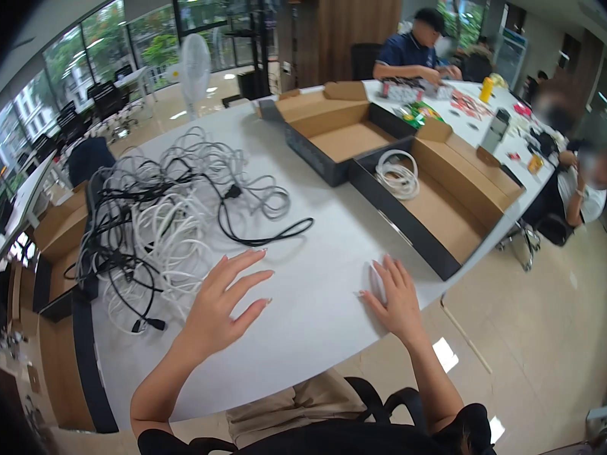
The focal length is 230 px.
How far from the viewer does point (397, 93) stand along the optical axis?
2.784 feet

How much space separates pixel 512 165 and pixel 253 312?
1.04 metres

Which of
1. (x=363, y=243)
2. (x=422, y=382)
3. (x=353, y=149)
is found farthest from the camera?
(x=353, y=149)

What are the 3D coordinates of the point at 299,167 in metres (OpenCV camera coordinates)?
(-0.011, -0.159, 0.602)

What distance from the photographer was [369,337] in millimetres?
357

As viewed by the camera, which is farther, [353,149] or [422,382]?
[353,149]

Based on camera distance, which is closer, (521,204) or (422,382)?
(422,382)

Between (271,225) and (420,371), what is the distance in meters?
0.41

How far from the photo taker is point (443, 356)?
284.0cm

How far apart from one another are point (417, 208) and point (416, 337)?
12.40 inches

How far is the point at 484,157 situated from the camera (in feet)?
1.94

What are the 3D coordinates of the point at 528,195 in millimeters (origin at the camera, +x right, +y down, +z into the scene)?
(801, -115, 533)

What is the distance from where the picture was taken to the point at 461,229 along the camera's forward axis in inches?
17.90

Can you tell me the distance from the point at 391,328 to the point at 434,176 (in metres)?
0.47

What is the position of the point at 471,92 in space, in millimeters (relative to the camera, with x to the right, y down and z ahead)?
(1110, -922, 1059)

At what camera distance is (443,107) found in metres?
0.90

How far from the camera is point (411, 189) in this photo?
54.1 centimetres

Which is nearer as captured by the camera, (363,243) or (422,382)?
(422,382)

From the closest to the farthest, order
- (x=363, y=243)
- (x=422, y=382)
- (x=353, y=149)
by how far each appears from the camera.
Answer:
(x=422, y=382)
(x=363, y=243)
(x=353, y=149)

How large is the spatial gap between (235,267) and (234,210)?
29.7 centimetres

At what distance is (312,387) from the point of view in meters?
0.45

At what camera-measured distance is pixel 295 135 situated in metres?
0.60

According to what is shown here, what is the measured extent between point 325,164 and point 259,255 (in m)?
0.32
